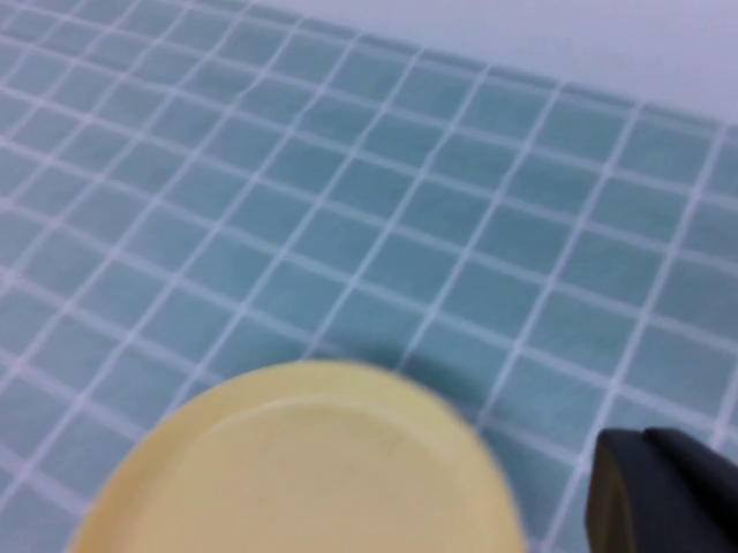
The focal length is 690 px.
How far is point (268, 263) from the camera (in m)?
0.38
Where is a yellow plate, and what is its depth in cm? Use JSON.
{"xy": [316, 455], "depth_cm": 31.8}
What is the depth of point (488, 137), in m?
0.40
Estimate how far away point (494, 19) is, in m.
0.41
